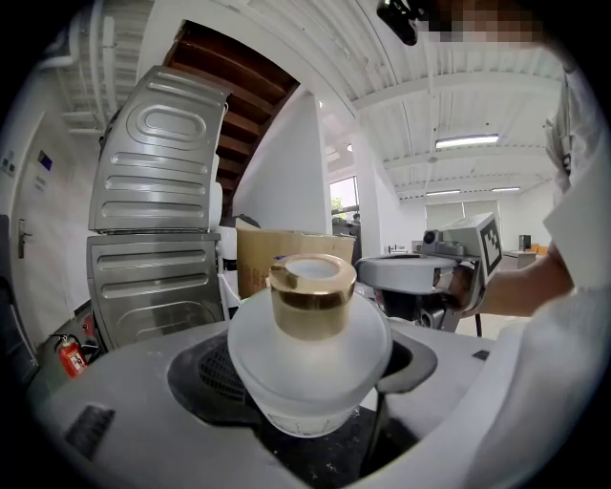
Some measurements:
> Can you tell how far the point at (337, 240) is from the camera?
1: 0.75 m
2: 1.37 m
1
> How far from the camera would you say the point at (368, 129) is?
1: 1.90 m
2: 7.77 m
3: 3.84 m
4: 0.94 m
1
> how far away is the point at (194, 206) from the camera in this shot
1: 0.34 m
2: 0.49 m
2
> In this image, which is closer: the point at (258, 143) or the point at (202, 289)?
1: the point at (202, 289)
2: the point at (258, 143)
1
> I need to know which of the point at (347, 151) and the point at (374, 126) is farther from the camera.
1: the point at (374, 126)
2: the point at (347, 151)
2
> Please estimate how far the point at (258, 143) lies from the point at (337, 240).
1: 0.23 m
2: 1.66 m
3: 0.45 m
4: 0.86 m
2
